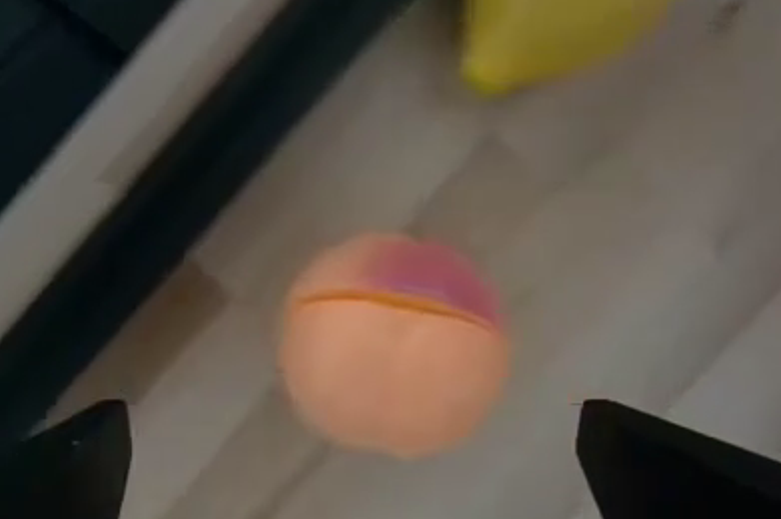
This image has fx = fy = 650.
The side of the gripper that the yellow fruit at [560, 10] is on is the right.
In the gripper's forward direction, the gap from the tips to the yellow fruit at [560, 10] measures 2.3 in.
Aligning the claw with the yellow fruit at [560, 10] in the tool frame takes 1.8 in to the right and 2.8 in up.
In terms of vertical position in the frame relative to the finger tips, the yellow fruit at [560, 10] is further up.
